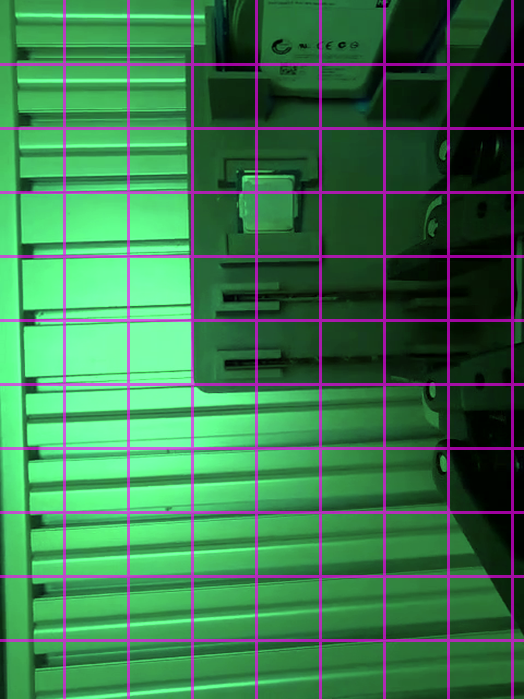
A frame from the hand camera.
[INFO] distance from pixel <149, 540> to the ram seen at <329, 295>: 7.0 in.
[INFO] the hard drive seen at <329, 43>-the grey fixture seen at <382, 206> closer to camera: The hard drive.
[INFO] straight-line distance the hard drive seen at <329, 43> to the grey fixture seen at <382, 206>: 3.5 in.
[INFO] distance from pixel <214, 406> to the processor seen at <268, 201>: 4.8 in.
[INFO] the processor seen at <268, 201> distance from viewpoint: 9.6 in.
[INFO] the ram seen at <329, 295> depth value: 9.9 in.
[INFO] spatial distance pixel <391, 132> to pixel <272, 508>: 9.3 in.
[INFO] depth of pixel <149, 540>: 10.0 in.
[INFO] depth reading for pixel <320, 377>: 9.9 in.
